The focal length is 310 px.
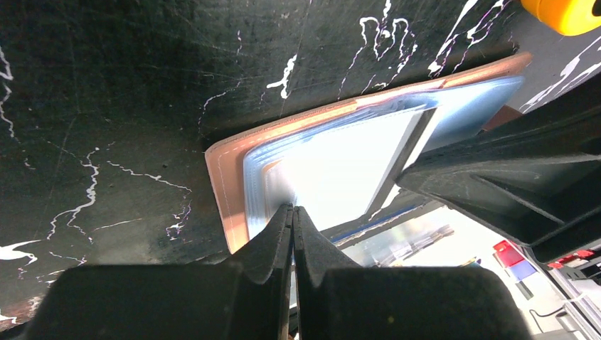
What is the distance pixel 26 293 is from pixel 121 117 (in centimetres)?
10.8

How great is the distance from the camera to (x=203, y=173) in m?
0.113

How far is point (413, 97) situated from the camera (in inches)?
4.97

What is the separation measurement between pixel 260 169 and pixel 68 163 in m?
0.057

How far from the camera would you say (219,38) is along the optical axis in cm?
7.1

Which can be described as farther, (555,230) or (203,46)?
(555,230)

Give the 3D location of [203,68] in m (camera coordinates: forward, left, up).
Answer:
(0.076, 0.024, 0.025)

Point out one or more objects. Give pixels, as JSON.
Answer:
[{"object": "pale bluish clear sleeves", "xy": [341, 153]}]

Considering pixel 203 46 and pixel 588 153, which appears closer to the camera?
pixel 203 46

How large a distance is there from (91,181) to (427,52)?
0.400 feet

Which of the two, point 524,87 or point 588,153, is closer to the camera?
point 588,153

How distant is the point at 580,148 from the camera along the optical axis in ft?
0.423

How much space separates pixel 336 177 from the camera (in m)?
0.143

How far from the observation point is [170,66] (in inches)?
2.80

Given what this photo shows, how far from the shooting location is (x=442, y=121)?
0.147 m

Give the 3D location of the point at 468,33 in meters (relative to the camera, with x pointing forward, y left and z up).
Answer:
(0.116, -0.063, 0.052)

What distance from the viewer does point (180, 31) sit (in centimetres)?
6.6

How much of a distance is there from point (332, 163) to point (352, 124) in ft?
0.077
